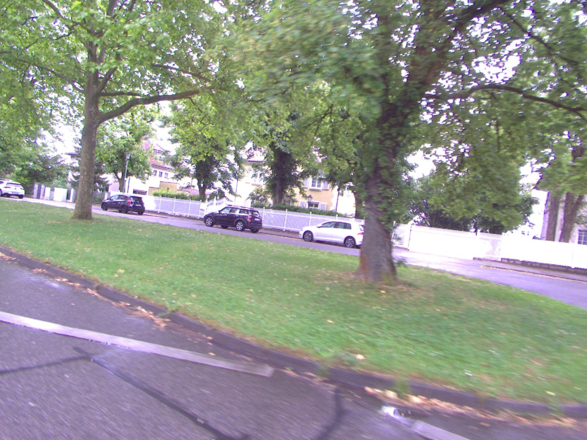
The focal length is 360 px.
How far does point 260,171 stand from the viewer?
33104 mm

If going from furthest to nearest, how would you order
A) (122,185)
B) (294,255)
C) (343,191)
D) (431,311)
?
(122,185), (343,191), (294,255), (431,311)

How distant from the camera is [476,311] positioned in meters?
6.37

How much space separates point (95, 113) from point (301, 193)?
1949cm

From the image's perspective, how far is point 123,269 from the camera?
757cm

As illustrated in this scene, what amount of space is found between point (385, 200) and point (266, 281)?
9.80 ft

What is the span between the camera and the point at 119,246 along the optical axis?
10.6 metres

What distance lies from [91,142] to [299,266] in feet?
36.4

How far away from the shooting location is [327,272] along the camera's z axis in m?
8.42

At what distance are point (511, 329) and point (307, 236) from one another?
15829 mm

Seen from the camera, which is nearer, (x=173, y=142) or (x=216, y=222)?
(x=216, y=222)

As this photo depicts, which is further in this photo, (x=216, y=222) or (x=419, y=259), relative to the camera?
(x=216, y=222)

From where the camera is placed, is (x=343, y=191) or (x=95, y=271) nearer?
(x=95, y=271)

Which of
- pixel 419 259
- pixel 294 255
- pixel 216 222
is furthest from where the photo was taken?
pixel 216 222

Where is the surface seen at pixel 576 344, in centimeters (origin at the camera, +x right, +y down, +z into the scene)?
(419, 176, 518)

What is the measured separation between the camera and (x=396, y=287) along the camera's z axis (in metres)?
7.41

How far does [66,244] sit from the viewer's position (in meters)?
10.1

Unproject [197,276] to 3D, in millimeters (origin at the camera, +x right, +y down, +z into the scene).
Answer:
(-1930, 1099, 7384)

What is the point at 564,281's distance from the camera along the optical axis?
14.2m

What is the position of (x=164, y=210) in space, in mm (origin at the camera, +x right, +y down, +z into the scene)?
(-12210, -872, 34910)

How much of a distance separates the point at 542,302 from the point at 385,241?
13.1 feet

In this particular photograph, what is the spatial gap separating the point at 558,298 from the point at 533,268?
1100 centimetres

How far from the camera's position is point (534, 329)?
5793 millimetres
